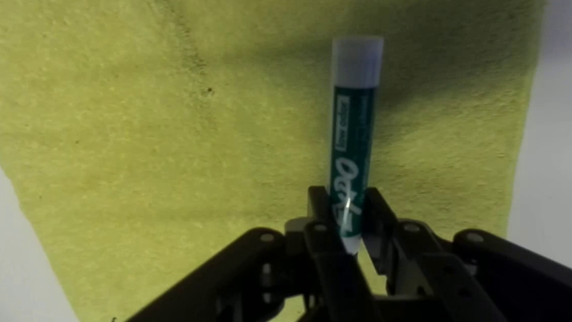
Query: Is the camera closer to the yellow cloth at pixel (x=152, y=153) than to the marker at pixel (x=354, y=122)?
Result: no
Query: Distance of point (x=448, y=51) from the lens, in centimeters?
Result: 18.2 cm
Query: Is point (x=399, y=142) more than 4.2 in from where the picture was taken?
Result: yes
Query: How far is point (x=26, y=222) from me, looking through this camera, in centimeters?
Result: 26.8 cm
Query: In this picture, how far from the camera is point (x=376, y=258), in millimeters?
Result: 147 mm
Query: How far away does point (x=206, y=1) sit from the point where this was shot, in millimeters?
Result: 183 mm
